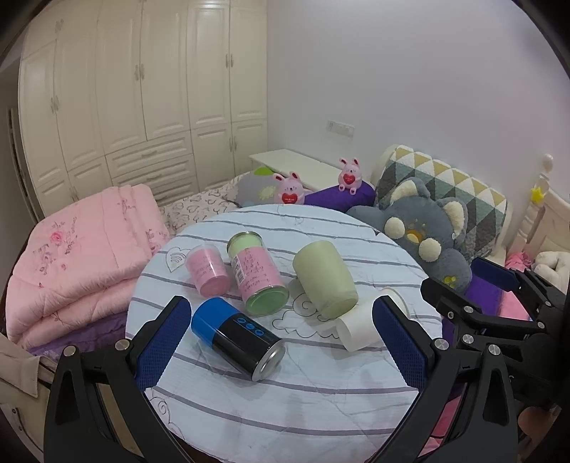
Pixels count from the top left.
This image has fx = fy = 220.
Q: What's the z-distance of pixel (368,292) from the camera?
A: I'd estimate 0.341m.
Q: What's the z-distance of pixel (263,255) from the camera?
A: I'd estimate 0.332m.
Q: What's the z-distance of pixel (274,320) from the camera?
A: I'd estimate 0.304m.
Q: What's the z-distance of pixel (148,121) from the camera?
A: I'd estimate 1.376m.
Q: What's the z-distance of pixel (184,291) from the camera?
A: I'd estimate 0.336m.
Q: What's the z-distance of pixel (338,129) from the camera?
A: I'd estimate 1.378m.
